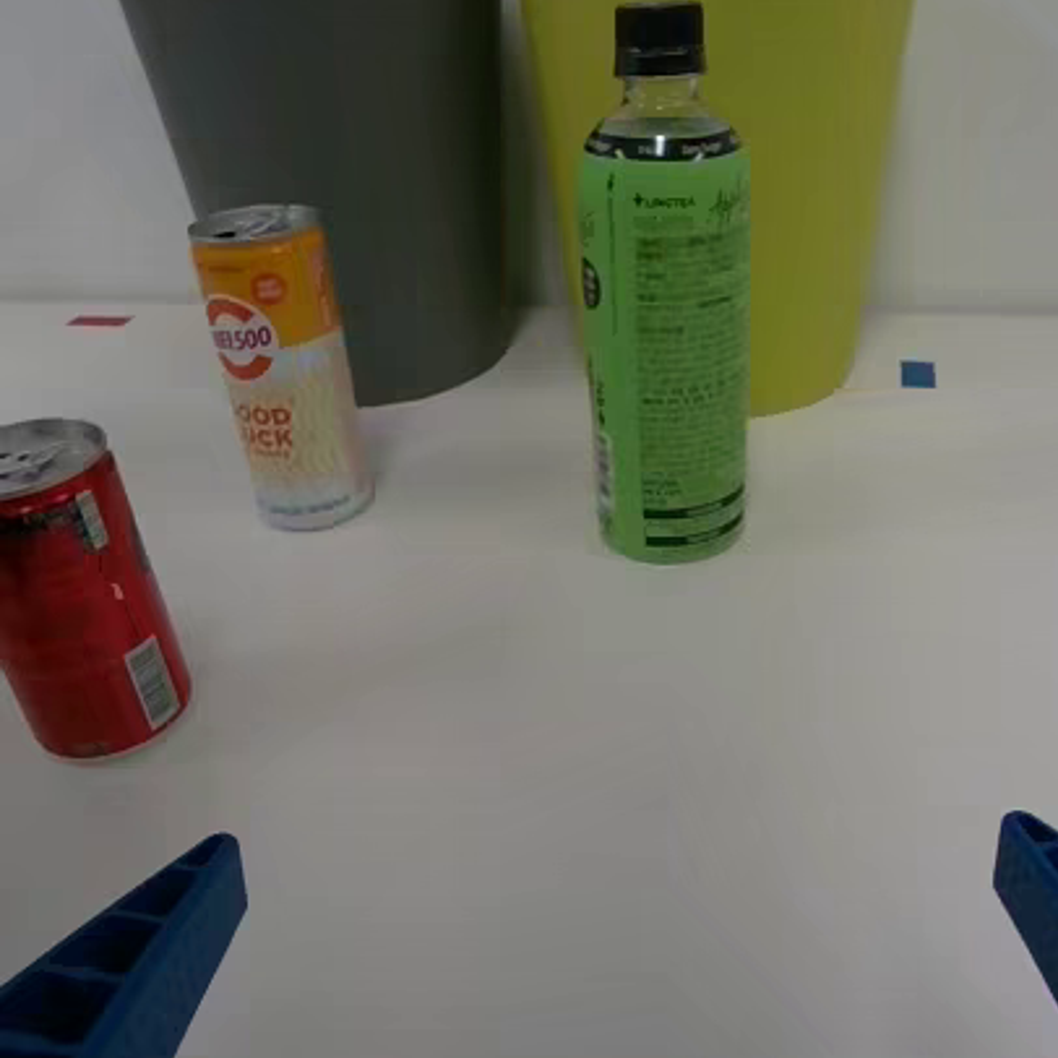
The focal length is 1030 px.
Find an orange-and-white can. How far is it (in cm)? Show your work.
Location: (280, 368)
Opposite edges: (250, 208), (315, 530)
Size in the image = √((315 − 250)² + (530 − 208)²) = 328 px
Physical size ≈ 14.0 cm
Depth = focal length × physical size / size in the image = 1030 × 14.0 / 328 = 44.0 cm
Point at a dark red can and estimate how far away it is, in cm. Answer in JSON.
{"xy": [84, 590], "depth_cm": 31.0}
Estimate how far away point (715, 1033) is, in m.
0.251
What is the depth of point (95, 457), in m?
0.306
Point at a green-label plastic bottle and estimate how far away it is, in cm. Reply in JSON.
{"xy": [665, 324], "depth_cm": 37.0}
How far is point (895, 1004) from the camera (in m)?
0.255
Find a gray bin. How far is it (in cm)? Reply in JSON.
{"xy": [334, 155], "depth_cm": 49.6}
